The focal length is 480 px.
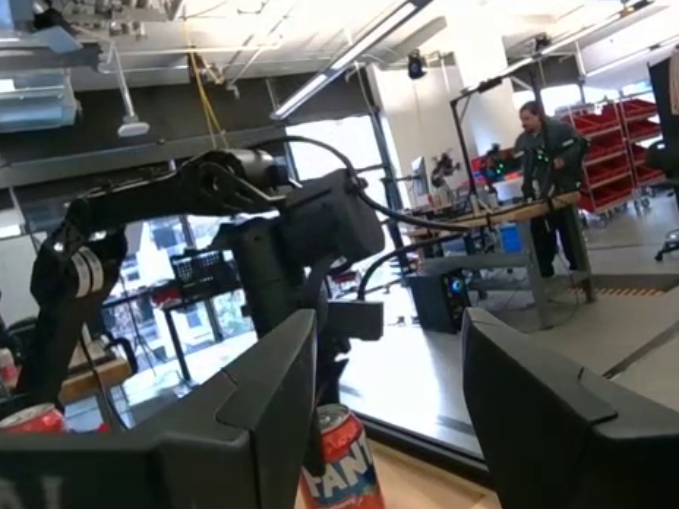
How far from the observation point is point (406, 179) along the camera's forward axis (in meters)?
4.999

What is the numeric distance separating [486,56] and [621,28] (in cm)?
120.5

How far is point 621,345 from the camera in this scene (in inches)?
97.35

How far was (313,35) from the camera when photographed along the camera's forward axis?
170.21 inches

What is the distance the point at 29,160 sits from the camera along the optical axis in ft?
14.051

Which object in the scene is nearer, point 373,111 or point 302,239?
point 302,239

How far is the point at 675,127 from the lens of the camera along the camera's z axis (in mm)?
3480

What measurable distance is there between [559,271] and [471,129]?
168.6 cm

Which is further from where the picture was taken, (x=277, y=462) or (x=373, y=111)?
(x=373, y=111)

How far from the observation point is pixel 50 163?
14.235 feet

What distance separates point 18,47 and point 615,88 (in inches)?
193.57

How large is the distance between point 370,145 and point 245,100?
4.676 feet

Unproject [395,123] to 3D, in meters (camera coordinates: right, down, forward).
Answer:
(0.613, -1.417, 5.151)

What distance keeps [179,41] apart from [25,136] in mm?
1667

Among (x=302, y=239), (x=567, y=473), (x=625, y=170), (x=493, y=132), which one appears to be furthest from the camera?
(x=493, y=132)

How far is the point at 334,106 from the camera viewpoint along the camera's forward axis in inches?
207.24

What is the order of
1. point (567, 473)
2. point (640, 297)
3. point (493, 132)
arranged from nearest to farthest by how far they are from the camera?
point (567, 473) < point (640, 297) < point (493, 132)

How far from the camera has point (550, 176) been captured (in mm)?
3284

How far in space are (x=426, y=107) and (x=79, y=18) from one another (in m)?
3.371

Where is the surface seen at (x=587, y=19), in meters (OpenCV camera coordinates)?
(2.362, -2.235, 4.441)

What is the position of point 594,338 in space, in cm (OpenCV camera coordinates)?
(146.1, 48.1, 267.0)

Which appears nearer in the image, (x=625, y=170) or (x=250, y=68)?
(x=625, y=170)

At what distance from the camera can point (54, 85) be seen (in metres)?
3.648
